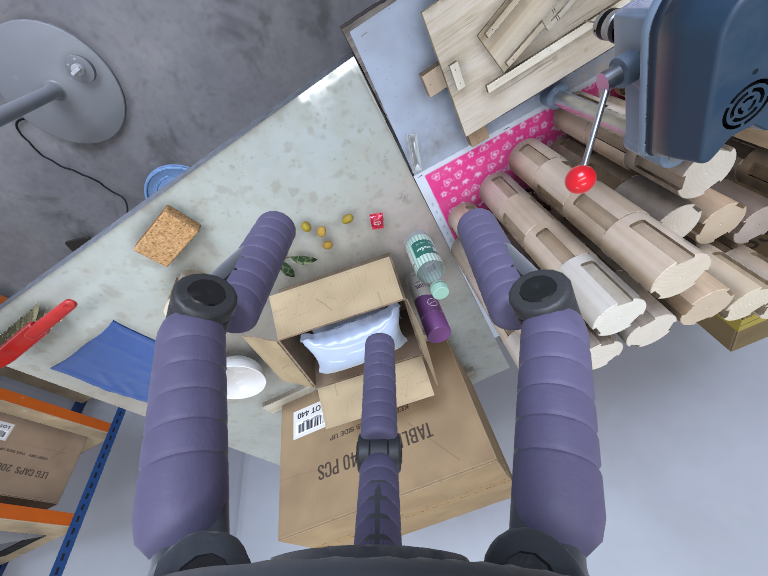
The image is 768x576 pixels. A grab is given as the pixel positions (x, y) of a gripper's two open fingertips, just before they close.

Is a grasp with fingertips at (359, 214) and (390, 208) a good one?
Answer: No

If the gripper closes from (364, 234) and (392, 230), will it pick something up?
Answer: No

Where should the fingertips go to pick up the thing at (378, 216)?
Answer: [[362, 226], [391, 214]]

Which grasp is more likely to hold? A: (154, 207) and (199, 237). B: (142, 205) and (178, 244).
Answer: A

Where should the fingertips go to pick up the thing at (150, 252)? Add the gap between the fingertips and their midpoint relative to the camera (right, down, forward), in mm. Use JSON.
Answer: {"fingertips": [[145, 220], [190, 246]], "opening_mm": 84, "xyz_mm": [-404, -102, 641]}

